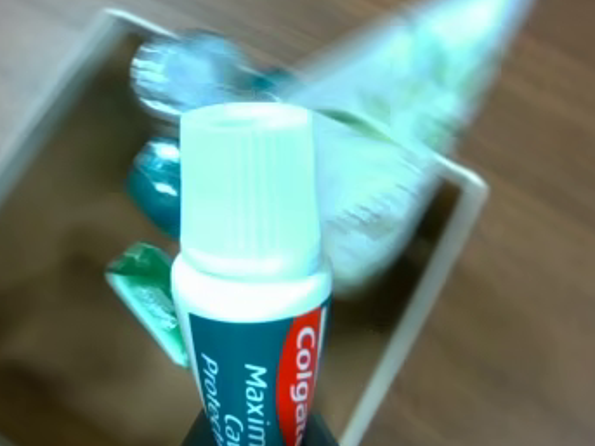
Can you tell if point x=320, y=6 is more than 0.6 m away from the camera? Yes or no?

No

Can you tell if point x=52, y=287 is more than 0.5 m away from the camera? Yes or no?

No

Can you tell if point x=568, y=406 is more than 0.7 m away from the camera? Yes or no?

No

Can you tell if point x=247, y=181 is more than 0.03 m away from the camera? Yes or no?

Yes

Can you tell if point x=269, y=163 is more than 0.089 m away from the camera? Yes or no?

No

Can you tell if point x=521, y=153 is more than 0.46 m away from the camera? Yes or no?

No

